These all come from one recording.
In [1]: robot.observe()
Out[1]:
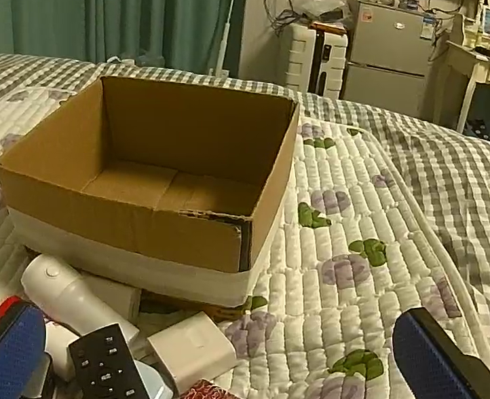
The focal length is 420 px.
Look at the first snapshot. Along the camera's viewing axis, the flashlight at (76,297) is 29 cm out.
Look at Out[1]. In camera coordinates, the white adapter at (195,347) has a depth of 29 cm.
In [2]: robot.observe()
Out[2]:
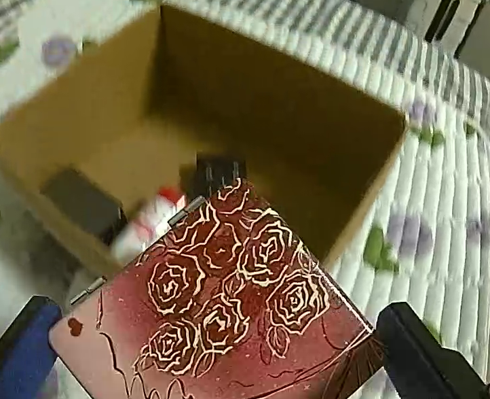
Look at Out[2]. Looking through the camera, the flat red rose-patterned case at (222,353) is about 10 cm away.
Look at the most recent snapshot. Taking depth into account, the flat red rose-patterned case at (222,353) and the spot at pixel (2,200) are 30 cm apart.
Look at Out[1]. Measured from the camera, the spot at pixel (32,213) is 31 cm away.
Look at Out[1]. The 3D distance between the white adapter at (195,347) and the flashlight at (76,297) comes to 10 cm.
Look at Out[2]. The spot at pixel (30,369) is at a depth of 9 cm.
